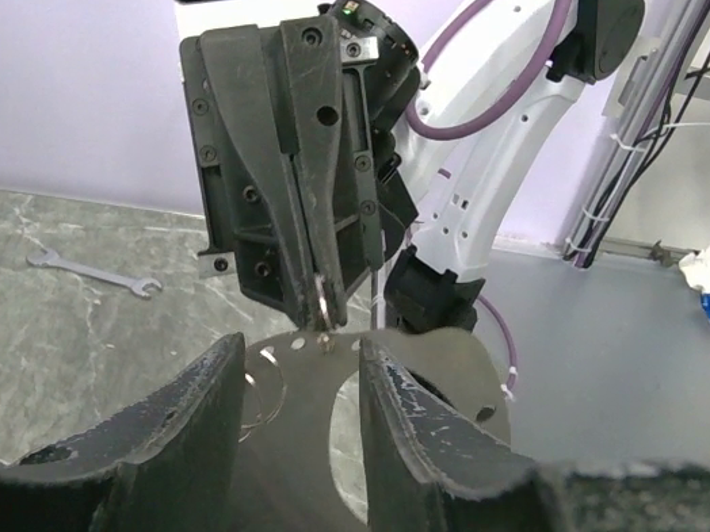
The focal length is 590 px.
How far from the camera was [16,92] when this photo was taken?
77.1 centimetres

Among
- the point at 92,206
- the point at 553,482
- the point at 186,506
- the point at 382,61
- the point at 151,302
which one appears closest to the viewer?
the point at 553,482

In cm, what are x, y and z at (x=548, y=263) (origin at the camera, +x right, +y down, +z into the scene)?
(27.8, -0.4, 85.9)

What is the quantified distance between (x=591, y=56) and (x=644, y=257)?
1.860 ft

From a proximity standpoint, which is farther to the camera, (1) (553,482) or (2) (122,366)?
(2) (122,366)

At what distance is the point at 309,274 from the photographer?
172mm

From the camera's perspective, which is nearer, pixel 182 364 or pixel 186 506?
pixel 186 506

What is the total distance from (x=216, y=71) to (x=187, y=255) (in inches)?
22.26

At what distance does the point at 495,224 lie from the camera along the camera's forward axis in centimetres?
52.3

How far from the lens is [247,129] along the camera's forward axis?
0.669 feet

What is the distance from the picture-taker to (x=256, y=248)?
0.228m

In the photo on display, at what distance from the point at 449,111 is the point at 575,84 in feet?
0.470

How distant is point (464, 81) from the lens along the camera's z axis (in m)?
0.383

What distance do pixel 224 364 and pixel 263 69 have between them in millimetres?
132

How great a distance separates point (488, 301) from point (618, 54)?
0.372m

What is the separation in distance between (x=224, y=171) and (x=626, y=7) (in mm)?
351

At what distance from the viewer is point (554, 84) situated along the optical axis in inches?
18.13

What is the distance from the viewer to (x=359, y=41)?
23.6 centimetres

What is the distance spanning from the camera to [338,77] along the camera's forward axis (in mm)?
215

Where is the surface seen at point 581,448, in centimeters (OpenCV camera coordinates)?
(22.9, 18.5, 59.8)

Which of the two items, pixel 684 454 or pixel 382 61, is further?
pixel 684 454

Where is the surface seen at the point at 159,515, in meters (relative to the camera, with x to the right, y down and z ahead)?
(-0.023, 0.030, 0.067)

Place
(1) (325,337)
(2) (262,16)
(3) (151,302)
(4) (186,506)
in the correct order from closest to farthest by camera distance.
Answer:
(4) (186,506) → (1) (325,337) → (2) (262,16) → (3) (151,302)
